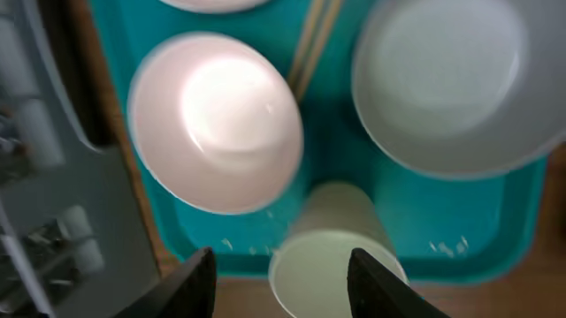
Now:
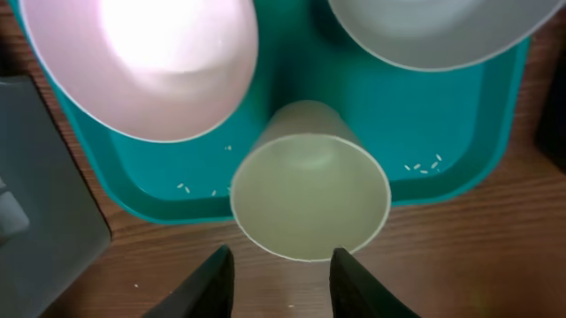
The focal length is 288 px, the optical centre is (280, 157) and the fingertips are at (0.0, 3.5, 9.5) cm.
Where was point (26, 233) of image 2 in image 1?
[100, 274]
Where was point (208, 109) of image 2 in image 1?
[256, 186]
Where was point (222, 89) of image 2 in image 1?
[269, 170]
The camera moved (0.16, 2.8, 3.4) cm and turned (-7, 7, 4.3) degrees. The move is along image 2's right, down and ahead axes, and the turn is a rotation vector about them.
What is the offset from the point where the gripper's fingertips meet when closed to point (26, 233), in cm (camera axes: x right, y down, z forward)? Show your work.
Match in image 1: (100, 274)
Lens distortion: small
Corrected for the turn = (100, 274) rotated by (7, -7, -4.3) degrees = (66, 258)
Disparity in x = 66 - 26 = 40 px
Pixels from centre = 66 - 280 = -214 px
Depth = (focal length * move right - pixels from centre * move ahead) / disparity = (288 * 0.16 - (-214) * 3.4) / 40 = (46.08 - (-727.6)) / 40 = 773.68 / 40 = 19.3 cm
Right of the camera: about -17.2 cm
Down from the camera: about 5.2 cm
From the fingertips = (right, down, depth) - fingertips = (-17.2, 5.2, 19.3) - (0.0, 3.5, 9.5) = (-17.2, 1.7, 9.8) cm
Between the fingers? no
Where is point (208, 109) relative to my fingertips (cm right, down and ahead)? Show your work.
Match in image 1: (256, 186)
Lens distortion: small
Corrected for the turn = (256, 186) rotated by (7, -7, -4.3) degrees = (221, 154)
Disparity in y = 154 - 109 = 45 px
Pixels from centre = 154 - 157 = -3 px
Depth = (focal length * move down - pixels from centre * move ahead) / disparity = (288 * 2.8 - (-3) * 3.4) / 45 = (806.4 - (-10.2)) / 45 = 816.6 / 45 = 18.1 cm
Right of the camera = (x - centre x) * depth / focal length = (208 - 280) * 18.1 / 288 = -4.5 cm
Down from the camera = (y - centre y) * depth / focal length = (109 - 157) * 18.1 / 288 = -3.0 cm
From the fingertips = (right, down, depth) - fingertips = (-4.5, -3.0, 18.1) - (0.0, 3.5, 9.5) = (-4.5, -6.5, 8.6) cm
Between the fingers? no
